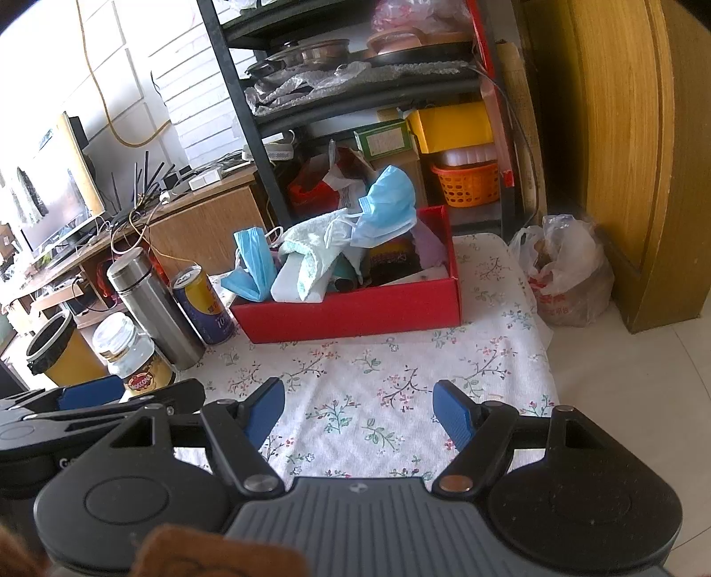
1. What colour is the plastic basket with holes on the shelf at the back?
The basket is orange.
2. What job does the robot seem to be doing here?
Sorting or tidying items in a box
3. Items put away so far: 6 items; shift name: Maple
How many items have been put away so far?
6 items
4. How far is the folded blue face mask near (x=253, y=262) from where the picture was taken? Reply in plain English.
By my estimate, the folded blue face mask near (x=253, y=262) is 39.0 centimetres from the camera.
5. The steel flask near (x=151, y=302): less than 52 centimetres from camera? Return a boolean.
true
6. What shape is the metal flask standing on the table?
The flask is a tall cylinder.
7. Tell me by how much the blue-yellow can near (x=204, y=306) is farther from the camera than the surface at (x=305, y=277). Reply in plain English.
Along the optical axis, the blue-yellow can near (x=204, y=306) is offset behind the surface at (x=305, y=277) by 8.3 centimetres.
